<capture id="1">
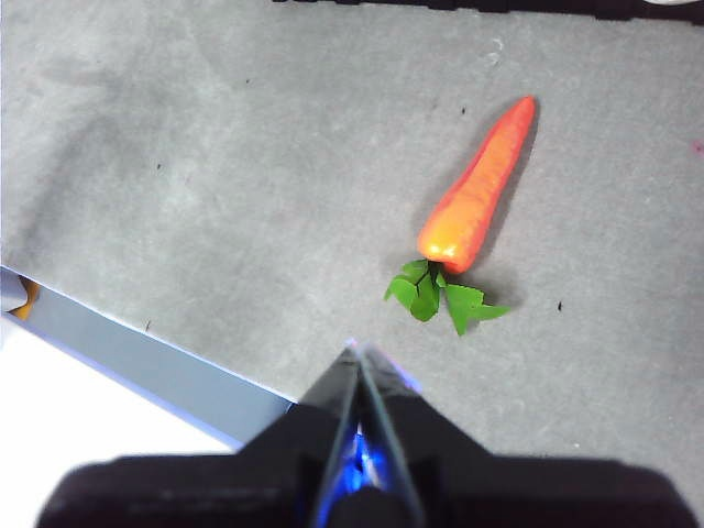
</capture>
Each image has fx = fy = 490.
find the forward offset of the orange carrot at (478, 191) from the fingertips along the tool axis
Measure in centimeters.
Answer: around 22.2 cm
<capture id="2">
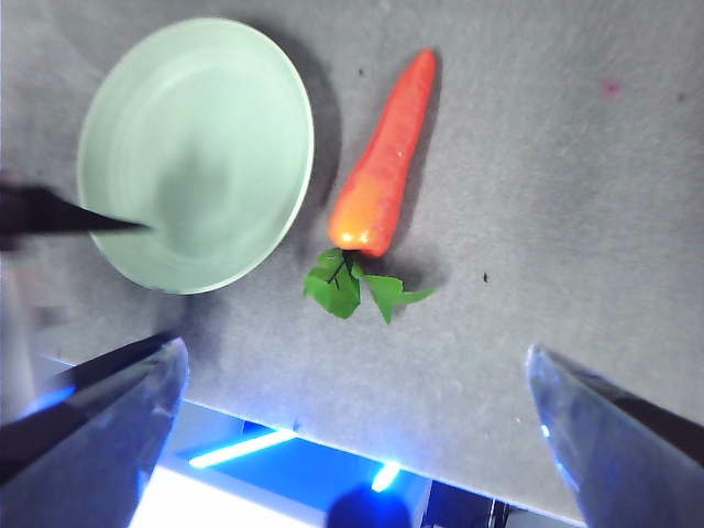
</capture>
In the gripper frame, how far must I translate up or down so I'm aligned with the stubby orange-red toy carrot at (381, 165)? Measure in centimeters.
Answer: 1.7 cm up
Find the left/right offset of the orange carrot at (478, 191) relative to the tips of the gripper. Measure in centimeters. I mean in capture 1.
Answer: 8.2 cm right
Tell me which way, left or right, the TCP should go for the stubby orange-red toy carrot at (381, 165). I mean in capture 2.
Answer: right
